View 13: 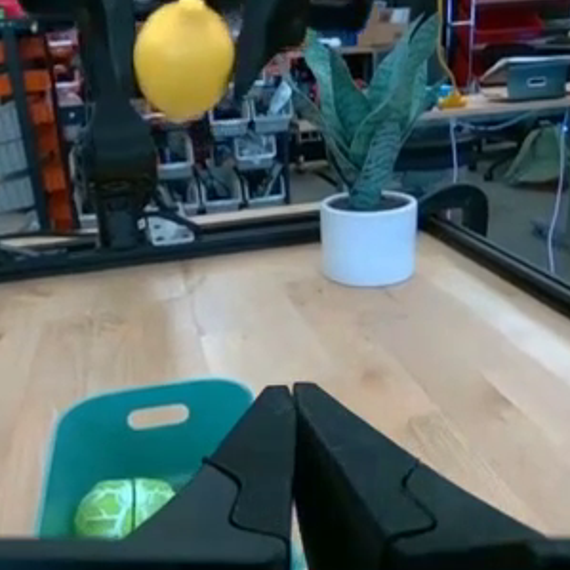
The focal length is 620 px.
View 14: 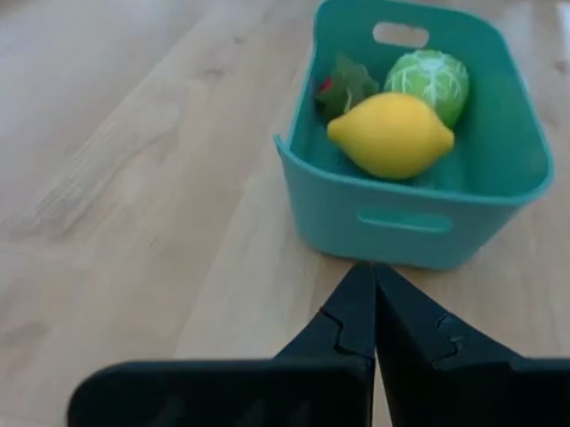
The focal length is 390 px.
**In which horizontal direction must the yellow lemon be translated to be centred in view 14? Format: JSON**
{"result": "left"}

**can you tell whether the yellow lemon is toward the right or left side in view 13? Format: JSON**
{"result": "left"}

